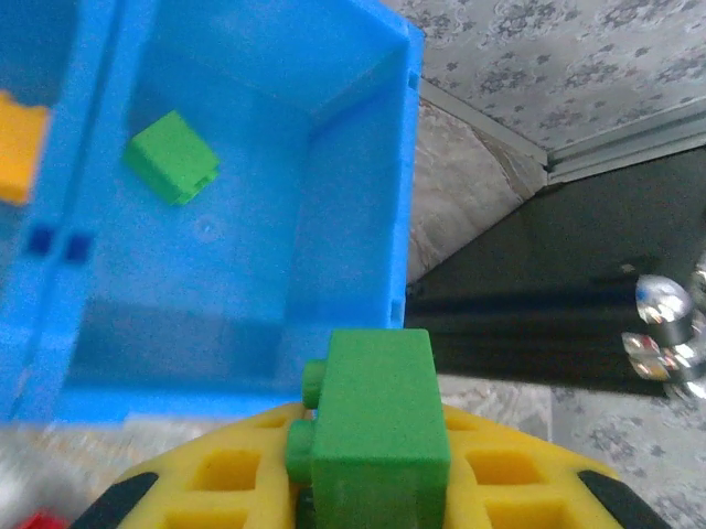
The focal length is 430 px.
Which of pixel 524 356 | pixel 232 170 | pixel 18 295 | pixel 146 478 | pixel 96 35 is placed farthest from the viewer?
pixel 232 170

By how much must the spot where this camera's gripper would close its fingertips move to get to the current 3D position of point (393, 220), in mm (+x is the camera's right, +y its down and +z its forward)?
(17, -59, 137)

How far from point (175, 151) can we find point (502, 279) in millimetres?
213

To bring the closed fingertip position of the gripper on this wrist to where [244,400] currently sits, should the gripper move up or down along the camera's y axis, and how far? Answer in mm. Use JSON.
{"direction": "down", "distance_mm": 36}

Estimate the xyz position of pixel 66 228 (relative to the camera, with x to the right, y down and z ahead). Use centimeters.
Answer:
(-9.6, -1.2, 14.2)

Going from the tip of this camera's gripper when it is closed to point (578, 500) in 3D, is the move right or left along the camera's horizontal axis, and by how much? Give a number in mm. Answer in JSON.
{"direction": "right", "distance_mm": 27}

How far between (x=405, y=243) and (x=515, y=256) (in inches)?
4.70

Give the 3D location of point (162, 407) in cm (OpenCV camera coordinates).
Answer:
(-9.3, 6.7, 20.4)

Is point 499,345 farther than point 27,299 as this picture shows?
Yes

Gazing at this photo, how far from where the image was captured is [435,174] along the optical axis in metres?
0.42

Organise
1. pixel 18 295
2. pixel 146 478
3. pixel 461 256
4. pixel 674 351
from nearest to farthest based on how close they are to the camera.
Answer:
1. pixel 146 478
2. pixel 18 295
3. pixel 674 351
4. pixel 461 256

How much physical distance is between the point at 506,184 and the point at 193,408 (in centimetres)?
41.2

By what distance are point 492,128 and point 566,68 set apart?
0.10 m

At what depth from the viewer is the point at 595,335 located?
0.21 metres

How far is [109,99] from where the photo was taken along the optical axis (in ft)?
0.50

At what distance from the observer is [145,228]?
0.26 meters

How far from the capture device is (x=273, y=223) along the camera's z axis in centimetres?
30.6

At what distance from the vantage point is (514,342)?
25.2 centimetres

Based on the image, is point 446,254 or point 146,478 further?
point 446,254

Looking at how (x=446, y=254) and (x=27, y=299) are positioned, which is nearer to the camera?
(x=27, y=299)

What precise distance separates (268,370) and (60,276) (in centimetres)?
17.1

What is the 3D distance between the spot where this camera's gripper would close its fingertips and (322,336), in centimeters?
16.8

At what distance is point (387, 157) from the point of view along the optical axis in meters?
0.25

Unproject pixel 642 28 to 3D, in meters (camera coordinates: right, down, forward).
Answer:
(0.247, -0.206, 0.372)

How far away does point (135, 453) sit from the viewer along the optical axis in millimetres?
243

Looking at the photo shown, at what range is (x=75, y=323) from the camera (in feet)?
0.46
